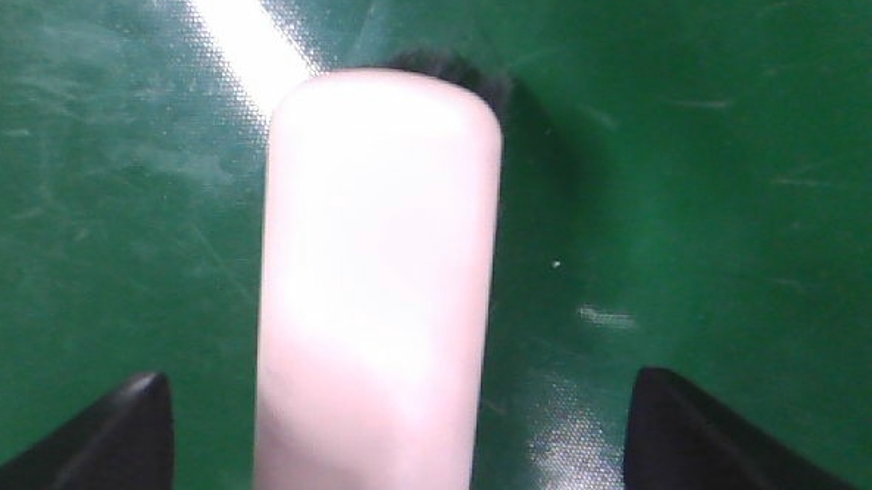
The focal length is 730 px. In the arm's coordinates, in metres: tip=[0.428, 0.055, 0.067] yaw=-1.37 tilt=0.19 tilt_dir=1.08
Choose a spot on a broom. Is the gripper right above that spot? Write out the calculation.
Broom: at (380, 353)
Going straight down, the gripper lands at: (399, 424)
Offset right in the image ≈ -0.004 m
Offset up in the image ≈ 0.012 m
Image right, in the arm's axes = (cos(yaw), sin(yaw)) = (cos(-1.37), sin(-1.37)) = (0.199, -0.980)
Image up, in the arm's axes = (-sin(yaw), cos(yaw)) = (0.980, 0.199)
Move = offset right * image right + offset up * image up = -0.004 * (0.199, -0.980) + 0.012 * (0.980, 0.199) = (0.011, 0.006) m
Target = tip + move = (0.428, 0.055) + (0.011, 0.006) = (0.439, 0.061) m
Length of the move = sqrt(0.011^2 + 0.006^2) = 0.013 m
Lined up (within 0.02 m)? 0.013 < 0.02, so yes
